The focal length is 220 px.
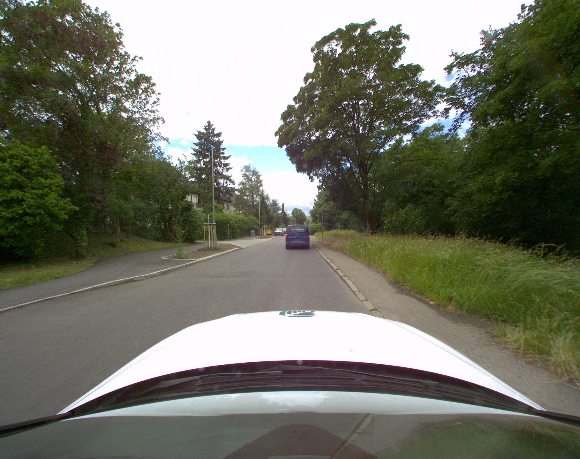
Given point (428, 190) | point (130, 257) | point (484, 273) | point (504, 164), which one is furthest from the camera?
point (428, 190)

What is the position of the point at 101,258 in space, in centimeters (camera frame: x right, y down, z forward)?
(-975, 151, 1100)

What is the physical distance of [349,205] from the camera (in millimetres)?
20433

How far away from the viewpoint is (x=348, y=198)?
67.7 feet

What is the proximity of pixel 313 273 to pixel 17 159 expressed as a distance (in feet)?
34.5

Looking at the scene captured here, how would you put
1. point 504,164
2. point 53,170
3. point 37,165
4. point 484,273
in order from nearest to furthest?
point 484,273 → point 37,165 → point 53,170 → point 504,164

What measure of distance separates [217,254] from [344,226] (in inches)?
1411

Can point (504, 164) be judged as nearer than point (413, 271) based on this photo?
No

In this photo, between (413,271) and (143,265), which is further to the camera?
(143,265)

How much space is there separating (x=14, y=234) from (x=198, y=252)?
23.5 feet

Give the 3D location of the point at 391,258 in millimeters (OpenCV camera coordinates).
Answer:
(3112, 934, 6898)

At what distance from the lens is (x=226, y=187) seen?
4721 cm

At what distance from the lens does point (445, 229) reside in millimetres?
21155

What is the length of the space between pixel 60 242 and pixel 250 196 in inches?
1683

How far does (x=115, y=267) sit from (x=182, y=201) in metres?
14.0

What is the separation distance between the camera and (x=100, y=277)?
6777 millimetres

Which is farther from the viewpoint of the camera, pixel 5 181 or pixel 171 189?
pixel 171 189

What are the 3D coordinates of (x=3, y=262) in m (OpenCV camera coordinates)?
(-10.76, 1.24, 8.02)

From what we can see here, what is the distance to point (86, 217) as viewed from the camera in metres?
10.1

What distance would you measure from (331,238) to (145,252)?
586 inches

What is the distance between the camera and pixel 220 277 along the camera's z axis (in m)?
7.03

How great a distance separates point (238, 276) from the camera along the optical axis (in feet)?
23.3

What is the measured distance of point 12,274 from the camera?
6.68 metres
